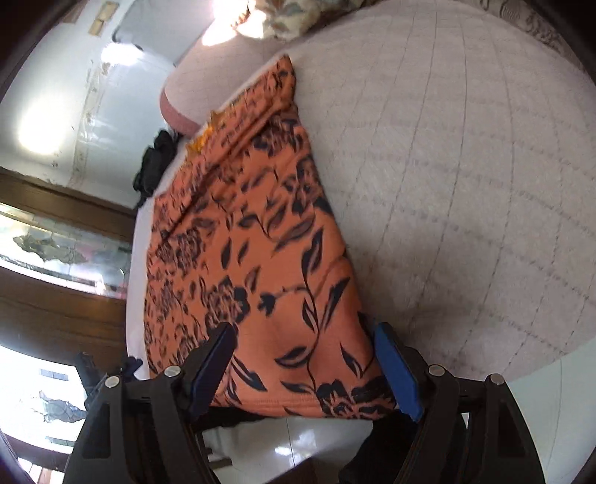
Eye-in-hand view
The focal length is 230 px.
The picture puts the spot at <431, 385> at a depth of 0.064 m.
From the viewpoint of this photo, the spot at <271, 152> is 0.233 m away.
From the viewpoint of this photo, the spot at <189, 403> is 0.060 m away.
Measured from the camera, the closer of the spot at <269, 247> and the spot at <220, 115> is the spot at <269, 247>.
The range from the camera to the spot at <335, 94> is 0.203 m.
The distance of the spot at <271, 152> from the spot at <242, 375> is about 0.231 m.
